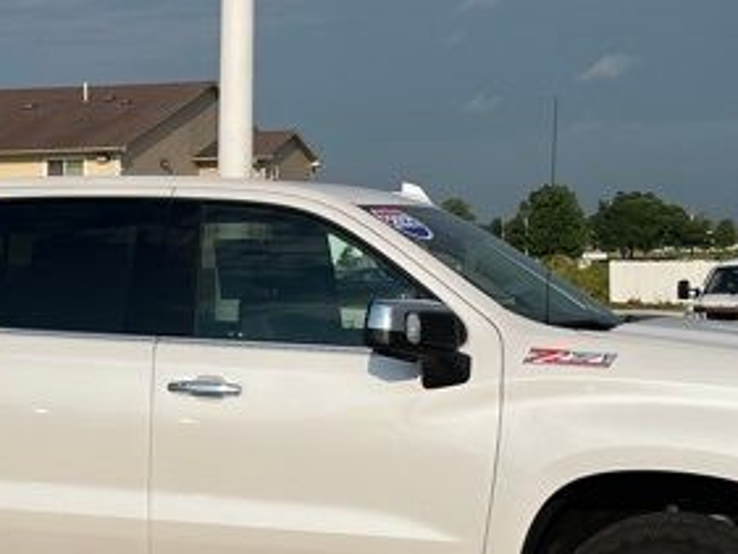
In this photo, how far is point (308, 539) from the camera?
5.77m

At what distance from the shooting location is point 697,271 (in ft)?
205

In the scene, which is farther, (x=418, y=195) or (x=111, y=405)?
(x=418, y=195)

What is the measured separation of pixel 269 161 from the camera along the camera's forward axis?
63.5m

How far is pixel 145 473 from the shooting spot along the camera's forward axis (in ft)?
19.4

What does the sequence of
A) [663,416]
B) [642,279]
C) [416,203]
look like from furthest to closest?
[642,279], [416,203], [663,416]

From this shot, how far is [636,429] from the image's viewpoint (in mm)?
5577

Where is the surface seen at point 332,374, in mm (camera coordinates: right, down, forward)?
(-122, 323, 5814)

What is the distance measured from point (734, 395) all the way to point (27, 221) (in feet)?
8.45

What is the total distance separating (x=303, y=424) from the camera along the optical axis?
19.0 feet

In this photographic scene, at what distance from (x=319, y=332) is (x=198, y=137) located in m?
55.2

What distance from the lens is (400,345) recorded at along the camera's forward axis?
5.52 meters

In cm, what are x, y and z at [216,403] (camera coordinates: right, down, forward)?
(-51, 42, 585)

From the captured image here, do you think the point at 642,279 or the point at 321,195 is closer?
the point at 321,195

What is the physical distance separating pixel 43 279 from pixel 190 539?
3.72 ft

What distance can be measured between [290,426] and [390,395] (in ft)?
1.14

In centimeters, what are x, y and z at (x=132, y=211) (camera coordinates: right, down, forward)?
(-86, -24, 631)

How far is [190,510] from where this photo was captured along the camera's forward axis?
19.2 ft

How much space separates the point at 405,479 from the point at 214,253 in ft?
3.58

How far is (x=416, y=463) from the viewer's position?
573cm

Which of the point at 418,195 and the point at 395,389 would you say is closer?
the point at 395,389

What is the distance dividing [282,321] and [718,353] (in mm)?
1447

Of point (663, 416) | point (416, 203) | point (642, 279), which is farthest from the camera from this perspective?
point (642, 279)
